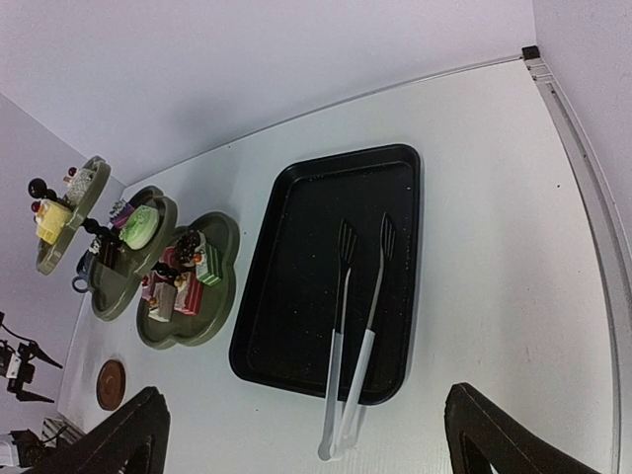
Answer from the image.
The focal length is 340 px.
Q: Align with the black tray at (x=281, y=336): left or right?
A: left
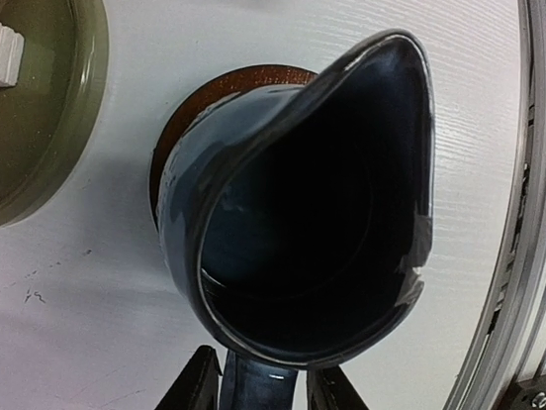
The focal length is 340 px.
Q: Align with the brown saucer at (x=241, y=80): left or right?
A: left
